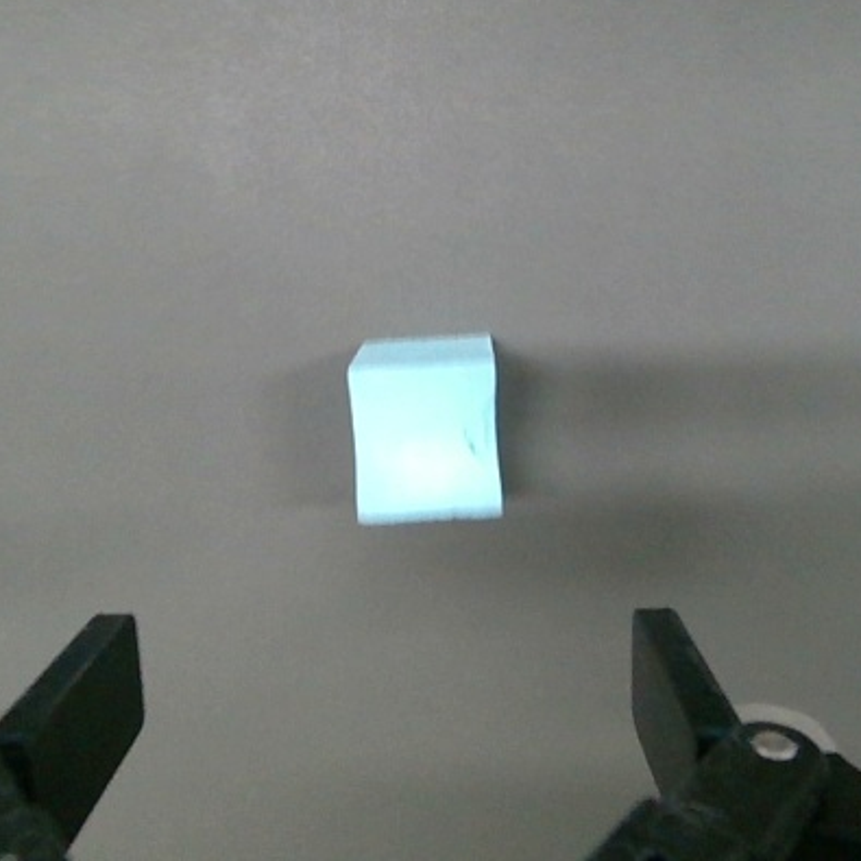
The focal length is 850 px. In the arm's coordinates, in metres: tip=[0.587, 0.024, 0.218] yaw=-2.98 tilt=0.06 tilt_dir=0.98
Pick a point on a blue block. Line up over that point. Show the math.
Blue block: at (419, 391)
Where the gripper would land: (433, 453)
Offset right in the image: about -0.005 m
Offset up in the image: about 0.024 m
Image right, in the arm's axes = (cos(yaw), sin(yaw)) = (cos(-2.98), sin(-2.98)) = (-0.987, -0.161)
Image up, in the arm's axes = (-sin(yaw), cos(yaw)) = (0.161, -0.987)
Move = offset right * image right + offset up * image up = -0.005 * (-0.987, -0.161) + 0.024 * (0.161, -0.987) = (0.009, -0.023) m
Goal = tip + move = (0.587, 0.024) + (0.009, -0.023) = (0.596, 0.001) m
Distance to move = sqrt(0.009^2 + (-0.023)^2) = 0.025 m
Lined up already (within 0.02 m)? 0.025 >= 0.02, so no
